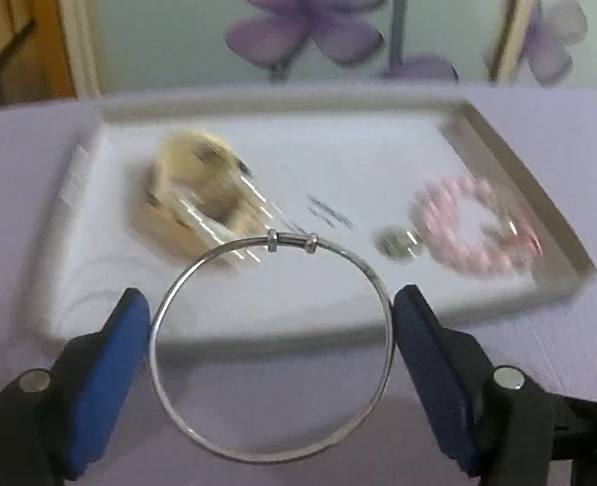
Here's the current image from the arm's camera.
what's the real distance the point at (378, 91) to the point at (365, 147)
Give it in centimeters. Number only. 10.3
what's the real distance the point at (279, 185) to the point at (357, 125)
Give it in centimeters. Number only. 9.2
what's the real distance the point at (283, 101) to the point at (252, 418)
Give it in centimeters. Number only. 22.2
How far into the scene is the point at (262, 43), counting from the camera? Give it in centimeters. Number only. 65.9
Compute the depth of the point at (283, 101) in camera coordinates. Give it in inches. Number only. 12.0
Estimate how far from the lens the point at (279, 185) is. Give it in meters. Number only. 0.275
